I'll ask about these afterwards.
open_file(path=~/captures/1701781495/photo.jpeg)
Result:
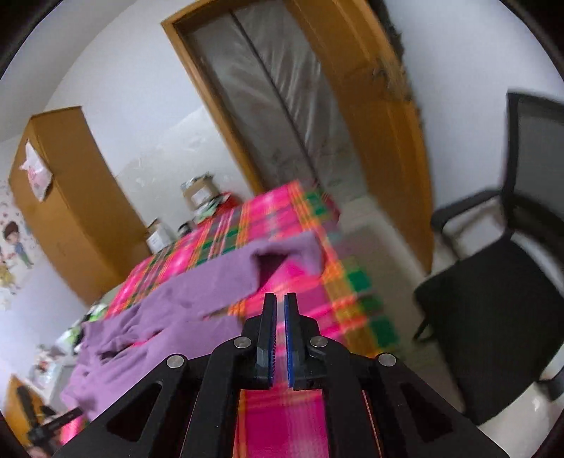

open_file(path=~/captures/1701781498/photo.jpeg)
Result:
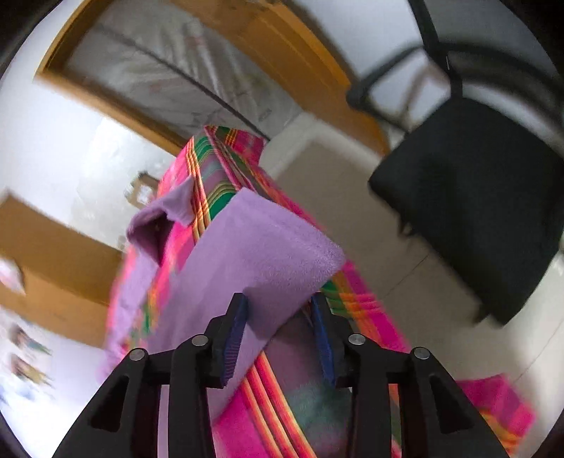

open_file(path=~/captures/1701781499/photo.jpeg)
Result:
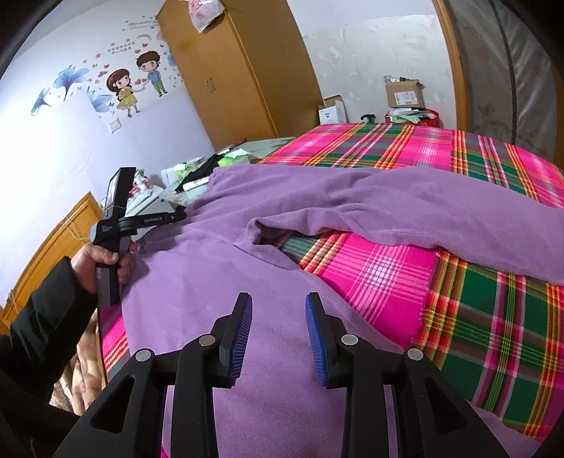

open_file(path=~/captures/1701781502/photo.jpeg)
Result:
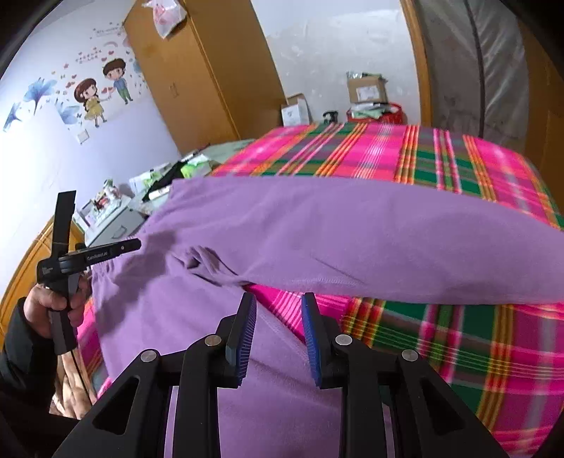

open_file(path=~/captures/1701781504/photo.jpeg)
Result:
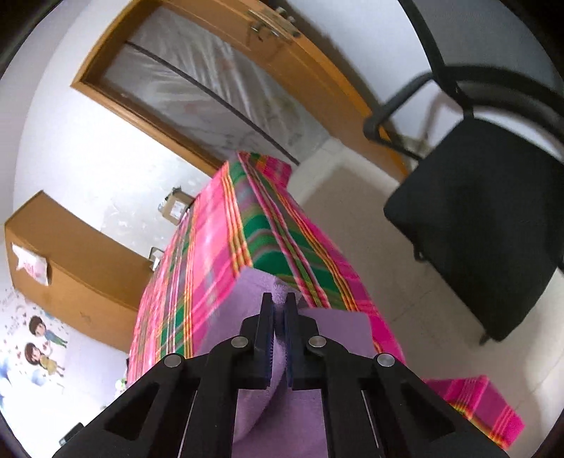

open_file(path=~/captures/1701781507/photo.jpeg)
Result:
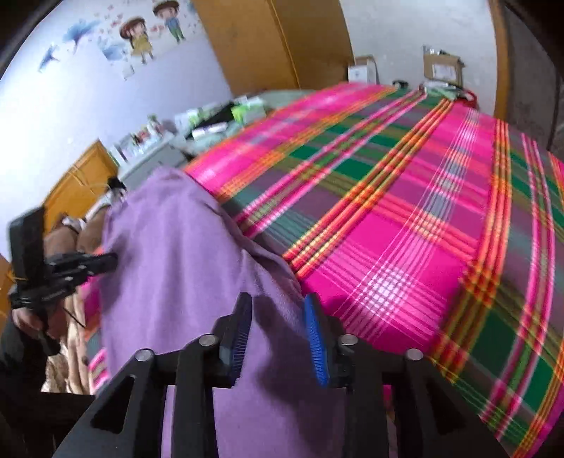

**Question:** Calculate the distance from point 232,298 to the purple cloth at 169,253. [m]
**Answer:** 0.088

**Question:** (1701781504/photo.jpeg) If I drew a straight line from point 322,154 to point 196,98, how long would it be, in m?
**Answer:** 1.113

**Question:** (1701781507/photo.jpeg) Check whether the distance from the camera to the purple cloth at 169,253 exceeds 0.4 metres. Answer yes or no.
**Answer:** No.

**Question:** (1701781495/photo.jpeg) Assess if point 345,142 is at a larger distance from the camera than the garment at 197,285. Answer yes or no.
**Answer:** Yes.

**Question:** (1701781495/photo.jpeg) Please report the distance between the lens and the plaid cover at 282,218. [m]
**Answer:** 0.478

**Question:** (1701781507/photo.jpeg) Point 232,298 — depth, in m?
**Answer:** 0.141

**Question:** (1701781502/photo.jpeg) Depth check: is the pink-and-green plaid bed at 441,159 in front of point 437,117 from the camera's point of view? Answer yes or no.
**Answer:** Yes.

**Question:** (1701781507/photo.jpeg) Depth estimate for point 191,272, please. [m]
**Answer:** 0.167

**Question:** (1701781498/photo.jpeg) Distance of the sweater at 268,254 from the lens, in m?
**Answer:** 0.132

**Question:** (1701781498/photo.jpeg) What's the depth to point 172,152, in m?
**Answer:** 1.207

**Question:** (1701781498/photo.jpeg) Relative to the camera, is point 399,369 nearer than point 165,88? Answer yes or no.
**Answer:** Yes.

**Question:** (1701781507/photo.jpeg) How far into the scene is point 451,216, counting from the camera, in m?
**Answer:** 0.149

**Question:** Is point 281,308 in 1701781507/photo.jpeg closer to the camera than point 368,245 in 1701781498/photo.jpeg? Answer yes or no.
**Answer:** Yes.

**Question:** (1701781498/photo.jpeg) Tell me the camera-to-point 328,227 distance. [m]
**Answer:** 1.081

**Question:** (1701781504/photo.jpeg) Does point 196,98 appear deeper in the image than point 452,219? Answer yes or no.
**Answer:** Yes.

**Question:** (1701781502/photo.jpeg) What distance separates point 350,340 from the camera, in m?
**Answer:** 0.077

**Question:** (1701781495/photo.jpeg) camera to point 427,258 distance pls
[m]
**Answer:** 0.870

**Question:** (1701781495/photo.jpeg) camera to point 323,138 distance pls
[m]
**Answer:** 1.559

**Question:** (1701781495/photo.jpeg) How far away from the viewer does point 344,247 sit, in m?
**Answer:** 0.316

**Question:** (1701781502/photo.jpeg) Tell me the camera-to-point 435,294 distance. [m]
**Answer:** 0.152

